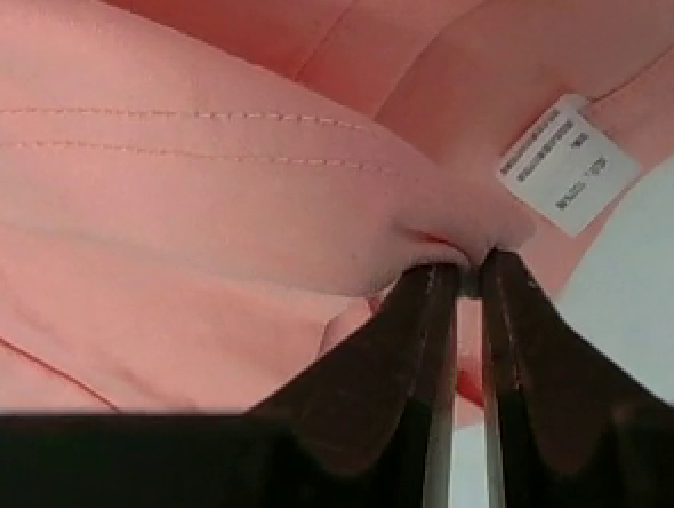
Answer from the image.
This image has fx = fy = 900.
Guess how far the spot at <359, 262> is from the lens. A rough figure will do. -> approximately 17 centimeters
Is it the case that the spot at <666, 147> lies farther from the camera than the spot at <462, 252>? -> yes
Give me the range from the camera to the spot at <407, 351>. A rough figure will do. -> approximately 10 centimeters
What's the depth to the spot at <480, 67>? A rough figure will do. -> approximately 20 centimeters
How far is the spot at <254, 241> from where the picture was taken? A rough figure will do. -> approximately 17 centimeters
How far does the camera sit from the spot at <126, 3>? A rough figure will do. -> approximately 20 centimeters
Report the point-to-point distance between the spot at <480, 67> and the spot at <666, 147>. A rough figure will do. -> approximately 5 centimeters
